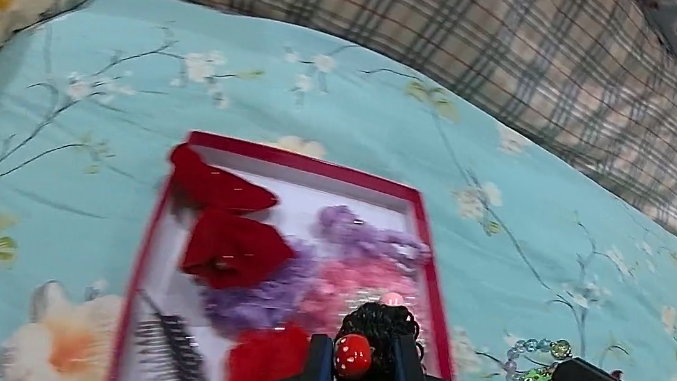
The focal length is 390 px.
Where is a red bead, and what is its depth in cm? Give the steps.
Pixel: (353, 355)
Edges: (352, 333), (352, 378)
Size in pixels = 378 - 333 = 45 px
Real size ~ 1.4 cm
Depth = focal length * real size / size in pixels = 390 * 1.4 / 45 = 12.1 cm
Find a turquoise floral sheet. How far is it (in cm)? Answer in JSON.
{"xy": [125, 60], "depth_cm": 30.1}
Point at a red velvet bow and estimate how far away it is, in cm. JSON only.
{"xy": [232, 248], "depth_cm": 21.6}
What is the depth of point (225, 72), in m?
0.344
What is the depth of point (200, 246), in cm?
20.0
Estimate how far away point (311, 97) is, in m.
0.372
